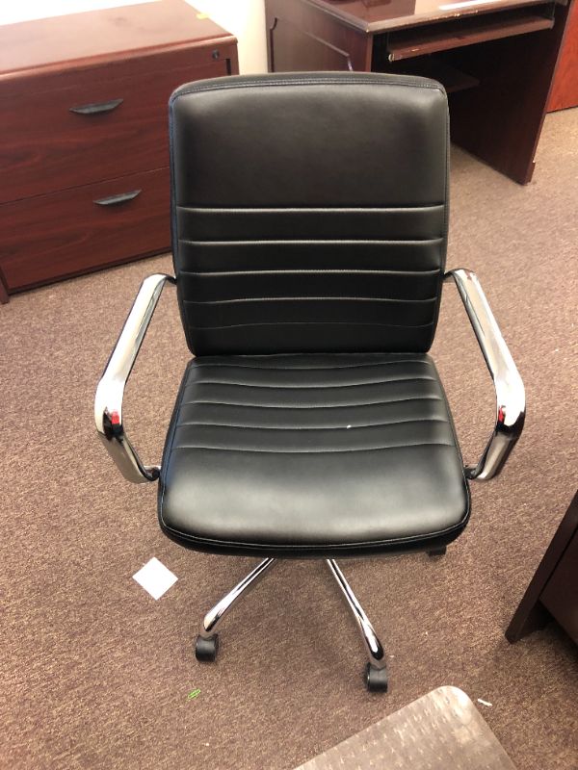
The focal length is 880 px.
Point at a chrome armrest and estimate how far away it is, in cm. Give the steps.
Location: (119, 379)
Endpoints: (123, 475), (143, 281)
Span in pixels = √((143 − 123)² + (475 − 281)²) = 195 px
True span ≈ 30.1 cm
Distance = focal length × true span / span in pixels = 880 × 30.1 / 195 = 135.8 cm
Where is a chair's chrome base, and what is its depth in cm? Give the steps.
Location: (352, 601)
Endpoints: (209, 610), (380, 643)
Span in pixels = √((380 − 209)² + (643 − 610)²) = 174 px
True span ≈ 32.0 cm
Distance = focal length × true span / span in pixels = 880 × 32.0 / 174 = 161.8 cm
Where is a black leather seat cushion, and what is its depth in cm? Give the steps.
Location: (312, 457)
Endpoints: (165, 457), (459, 454)
Span in pixels = √((459 − 165)² + (457 − 454)²) = 294 px
True span ≈ 46.9 cm
Distance = focal length × true span / span in pixels = 880 × 46.9 / 294 = 140.4 cm
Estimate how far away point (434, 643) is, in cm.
166.1
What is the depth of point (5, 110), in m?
2.06
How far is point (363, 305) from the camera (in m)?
1.55
